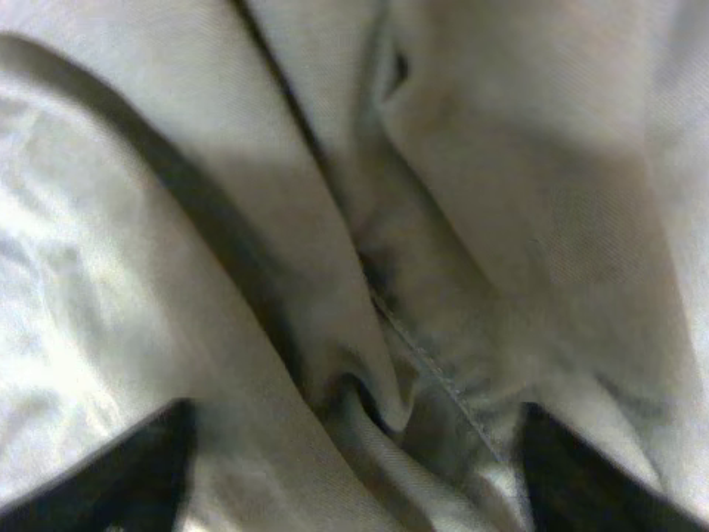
What's the camera depth reading for pixel (84,382)? Measure in centimeters.
12.7
How far from pixel (514,507) is pixel (276,396)? Measure in centimeters.
6.1
Please tell me the depth of pixel (211,142) as seen from the camera. Measure in centimeters.
9.4
